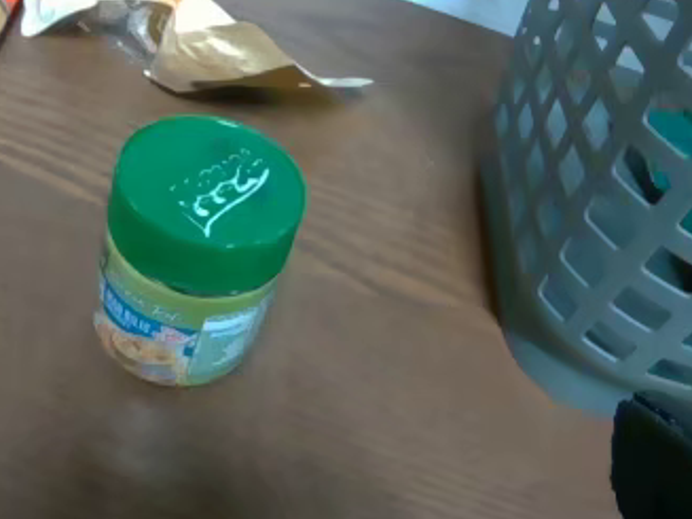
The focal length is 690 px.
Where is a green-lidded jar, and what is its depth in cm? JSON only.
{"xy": [208, 187], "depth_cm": 22.7}
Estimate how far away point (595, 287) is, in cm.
25.8
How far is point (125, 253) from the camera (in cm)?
22.2
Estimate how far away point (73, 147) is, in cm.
35.0
